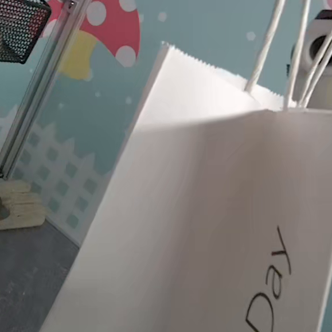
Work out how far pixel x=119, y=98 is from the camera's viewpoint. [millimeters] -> 825
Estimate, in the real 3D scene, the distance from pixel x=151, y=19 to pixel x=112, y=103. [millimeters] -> 181
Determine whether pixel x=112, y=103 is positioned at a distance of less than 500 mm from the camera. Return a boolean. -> false
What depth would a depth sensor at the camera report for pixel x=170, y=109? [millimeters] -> 147
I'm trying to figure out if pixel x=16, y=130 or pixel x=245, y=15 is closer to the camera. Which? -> pixel x=245, y=15
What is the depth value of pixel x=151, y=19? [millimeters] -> 779
